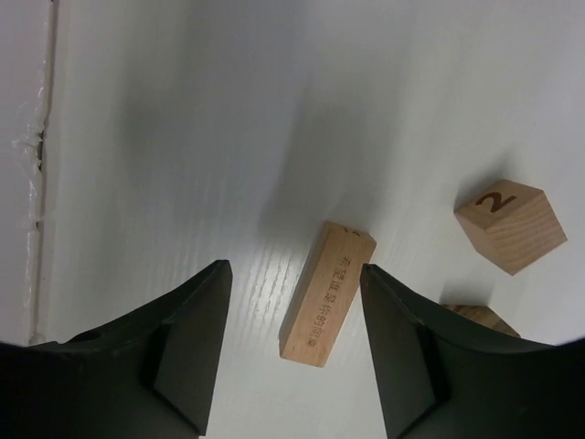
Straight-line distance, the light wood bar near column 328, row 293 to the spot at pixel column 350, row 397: 0.079 metres.
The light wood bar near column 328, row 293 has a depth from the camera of 0.179 metres.
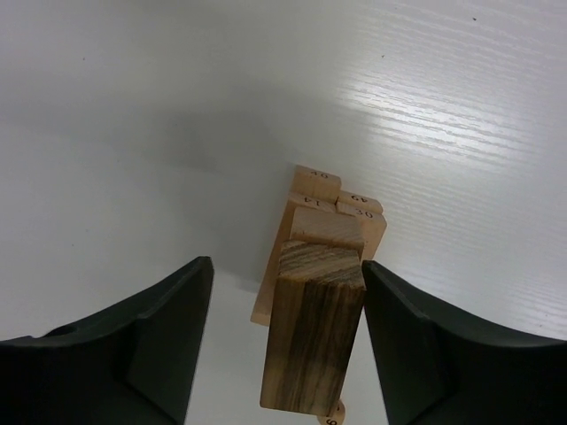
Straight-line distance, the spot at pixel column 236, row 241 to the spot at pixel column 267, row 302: 0.042 metres.
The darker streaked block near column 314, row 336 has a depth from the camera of 0.117 metres.
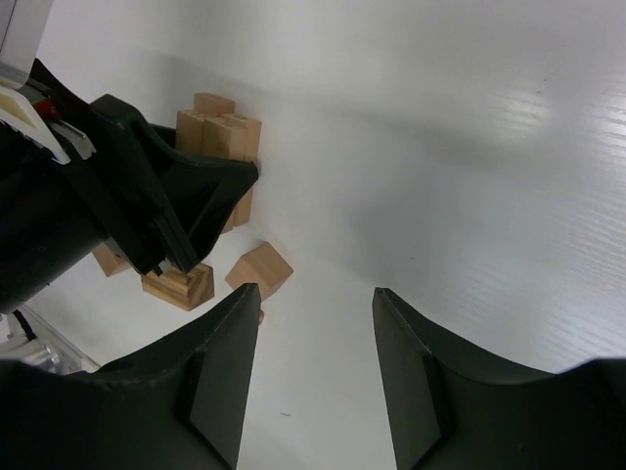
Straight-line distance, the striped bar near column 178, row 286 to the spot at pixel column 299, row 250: 0.112 metres.
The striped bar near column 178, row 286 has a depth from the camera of 0.311 metres.
